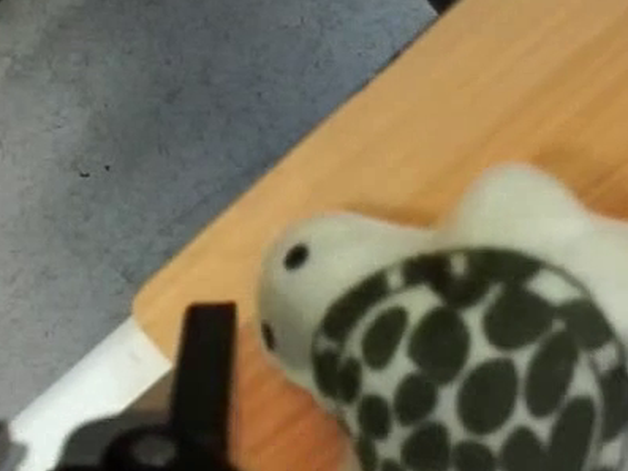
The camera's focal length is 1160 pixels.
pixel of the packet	not found
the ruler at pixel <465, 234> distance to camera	not visible
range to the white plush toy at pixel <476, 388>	146 mm
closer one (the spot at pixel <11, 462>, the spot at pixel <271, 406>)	the spot at pixel <11, 462>
